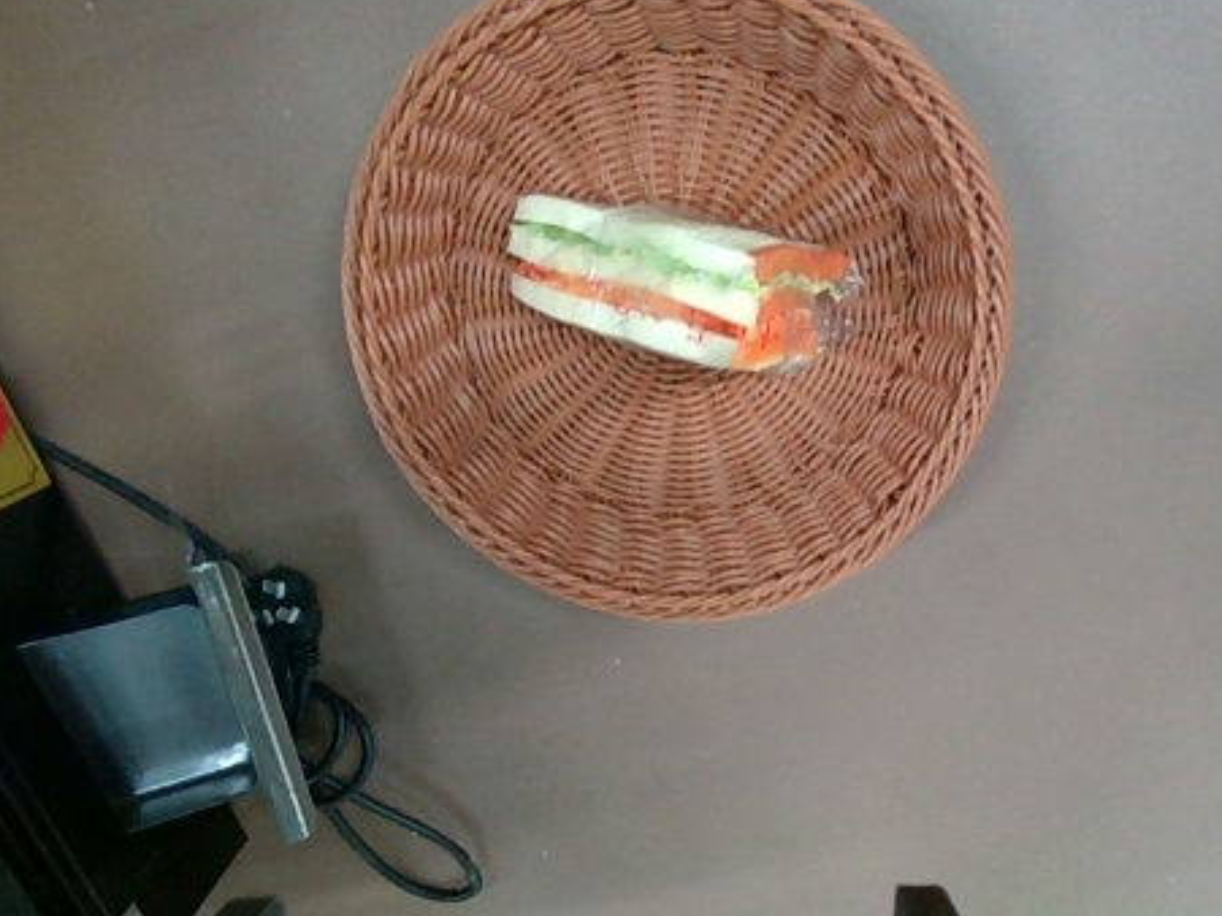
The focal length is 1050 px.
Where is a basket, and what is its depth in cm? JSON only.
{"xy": [678, 508], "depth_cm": 53.6}
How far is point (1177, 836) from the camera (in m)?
0.612
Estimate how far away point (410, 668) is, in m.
0.580
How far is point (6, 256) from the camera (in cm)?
50.9
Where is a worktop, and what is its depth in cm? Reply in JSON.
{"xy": [1166, 670], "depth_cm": 57.7}
